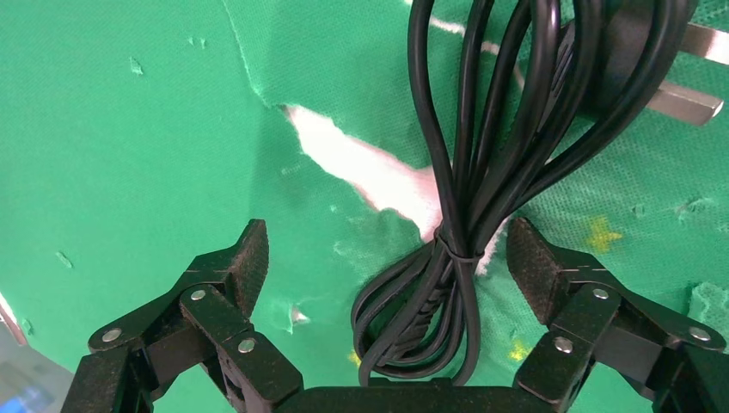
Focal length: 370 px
Work out how far the surface at (469, 376) is from the surface at (472, 329). 31 mm.
Which is the far one, the surface at (464, 308) or the surface at (450, 38)? The surface at (464, 308).
What's the range from the camera to the surface at (618, 357)? 101 mm.
